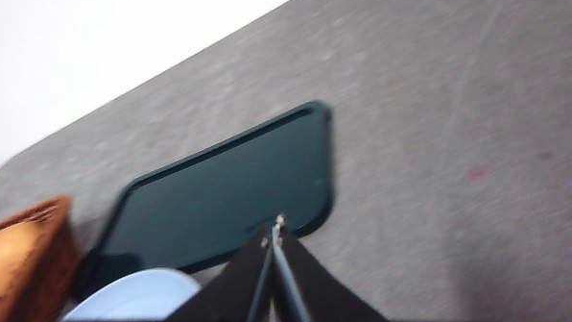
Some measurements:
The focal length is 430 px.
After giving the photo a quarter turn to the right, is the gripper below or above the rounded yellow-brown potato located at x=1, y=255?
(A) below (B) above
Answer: A
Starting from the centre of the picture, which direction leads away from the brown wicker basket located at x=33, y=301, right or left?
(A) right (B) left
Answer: A
